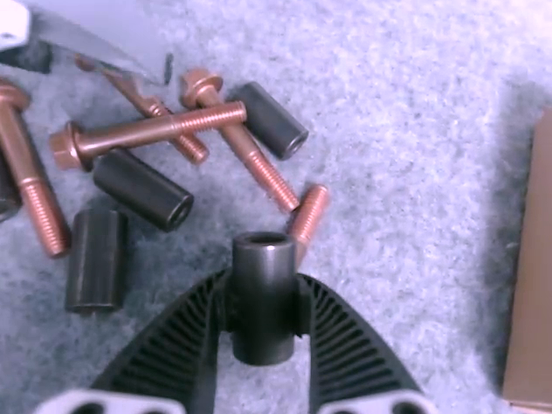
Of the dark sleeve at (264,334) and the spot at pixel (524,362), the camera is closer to the dark sleeve at (264,334).
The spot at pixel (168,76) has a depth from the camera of 15 cm.
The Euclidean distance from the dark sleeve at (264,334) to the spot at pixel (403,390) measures 5 cm.
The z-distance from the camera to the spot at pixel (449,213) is 18 cm.
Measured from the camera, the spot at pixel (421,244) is 17 cm away.
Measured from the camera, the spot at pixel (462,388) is 15 cm away.
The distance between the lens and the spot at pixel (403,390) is 8 cm.
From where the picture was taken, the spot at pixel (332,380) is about 8 cm away.
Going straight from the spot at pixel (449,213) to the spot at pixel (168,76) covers 14 cm.
